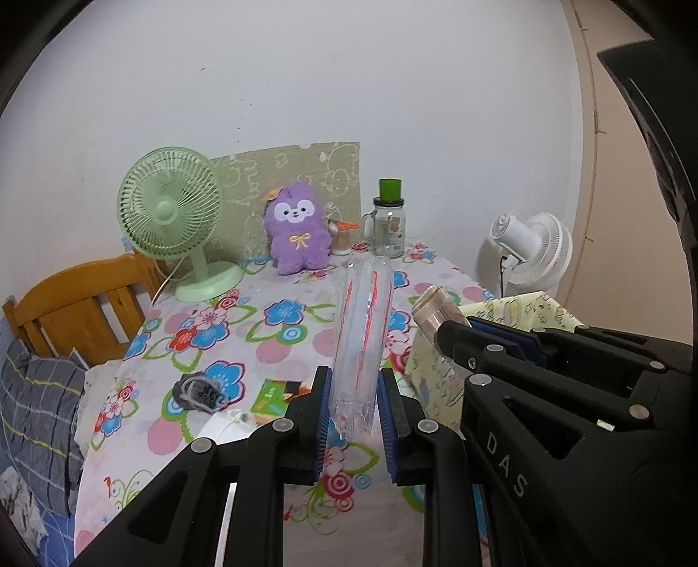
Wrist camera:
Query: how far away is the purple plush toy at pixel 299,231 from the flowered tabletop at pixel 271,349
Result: 28.9 cm.
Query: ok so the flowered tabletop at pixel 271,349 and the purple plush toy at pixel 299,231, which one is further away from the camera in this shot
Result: The purple plush toy.
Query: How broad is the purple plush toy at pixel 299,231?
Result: 13.3 cm.
